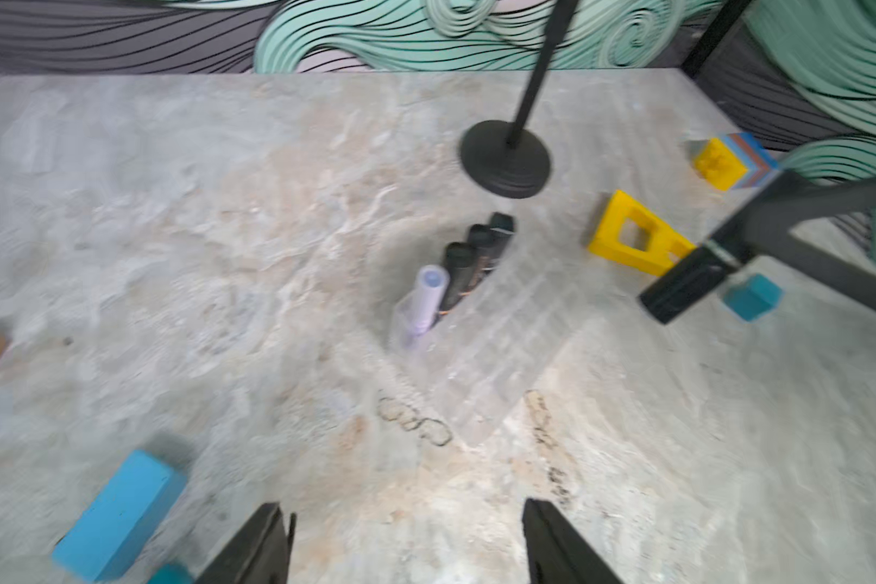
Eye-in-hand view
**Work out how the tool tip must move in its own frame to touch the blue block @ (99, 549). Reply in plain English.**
Approximately 6.4 inches left, 4.1 inches down and 2.2 inches forward.

